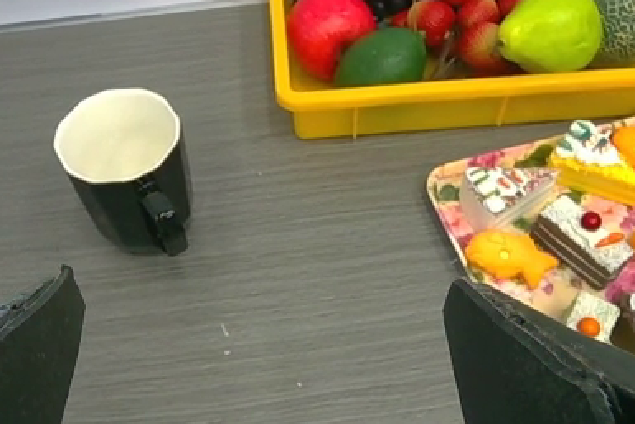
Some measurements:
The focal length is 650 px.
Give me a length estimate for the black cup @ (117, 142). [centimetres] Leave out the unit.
12.0

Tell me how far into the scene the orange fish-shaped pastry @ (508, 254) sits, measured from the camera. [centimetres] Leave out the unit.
46.4

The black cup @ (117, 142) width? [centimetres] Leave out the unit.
7.5

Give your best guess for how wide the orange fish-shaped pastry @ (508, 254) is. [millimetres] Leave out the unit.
34

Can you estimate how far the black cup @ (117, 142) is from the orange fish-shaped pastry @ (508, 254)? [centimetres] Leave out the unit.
29.0

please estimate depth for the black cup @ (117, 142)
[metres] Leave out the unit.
0.459

